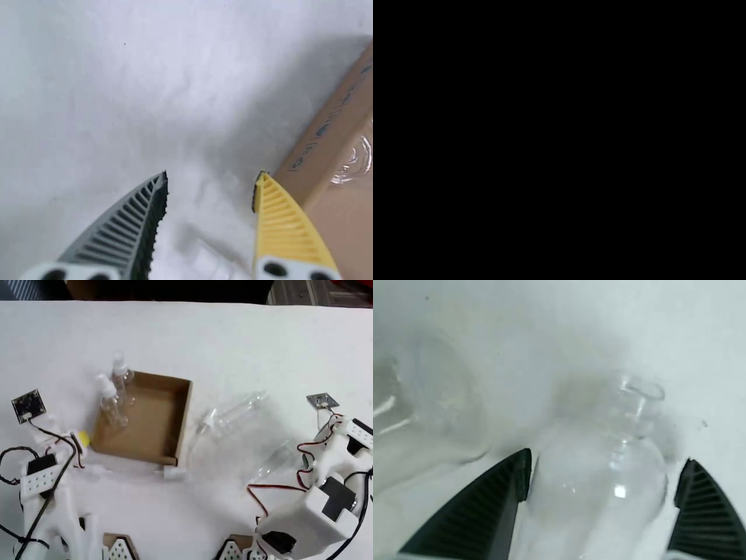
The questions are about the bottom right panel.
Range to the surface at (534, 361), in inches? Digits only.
4.4
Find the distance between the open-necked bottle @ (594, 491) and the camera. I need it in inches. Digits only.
5.1
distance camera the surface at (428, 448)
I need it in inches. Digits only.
4.9
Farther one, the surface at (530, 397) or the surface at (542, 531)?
surface at (542, 531)
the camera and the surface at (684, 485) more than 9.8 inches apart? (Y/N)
N
